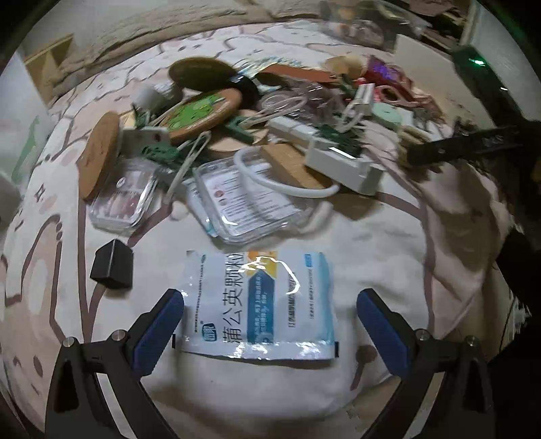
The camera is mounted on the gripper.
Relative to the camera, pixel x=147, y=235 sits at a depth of 14.5 cm.
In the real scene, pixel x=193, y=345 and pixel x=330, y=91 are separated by 24.6 cm, point to point.
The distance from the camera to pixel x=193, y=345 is 10.9 cm.
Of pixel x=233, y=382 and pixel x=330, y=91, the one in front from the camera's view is pixel x=233, y=382.
